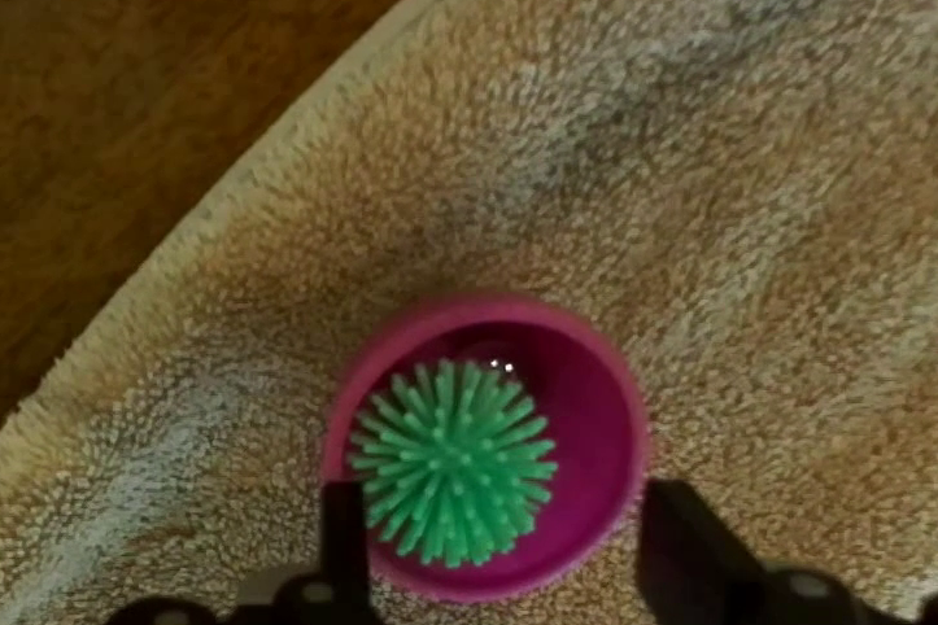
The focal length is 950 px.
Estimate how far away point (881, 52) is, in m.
0.18
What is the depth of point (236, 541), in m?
0.21
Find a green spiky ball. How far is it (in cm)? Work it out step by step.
Pixel: (449, 446)
Edge pixels: (427, 368), (483, 563)
Size in the image = sqrt((483 - 427)^2 + (563 - 368)^2) = 203 px
True size: about 3.8 cm
Distance = focal length * true size / size in the image = 950 * 3.8 / 203 = 17.8 cm
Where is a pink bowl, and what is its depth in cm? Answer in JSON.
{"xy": [483, 330], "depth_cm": 17.2}
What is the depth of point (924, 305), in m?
0.20
